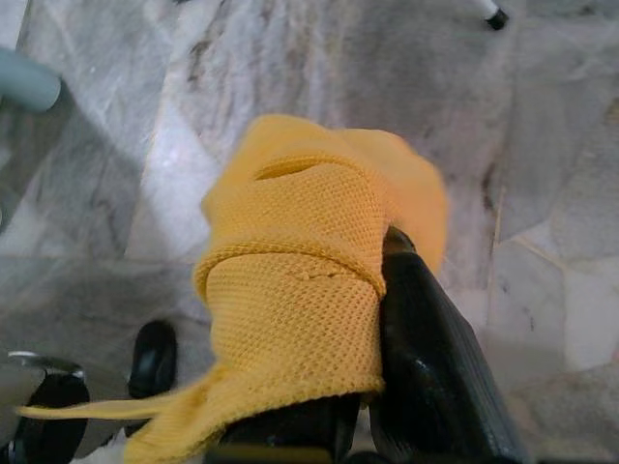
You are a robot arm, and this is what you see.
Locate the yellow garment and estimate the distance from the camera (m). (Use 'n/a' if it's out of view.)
[300, 290], 0.058 m

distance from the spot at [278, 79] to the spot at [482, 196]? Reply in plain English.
The straight-line distance between the spot at [278, 79] and the spot at [482, 196] is 0.437 m.

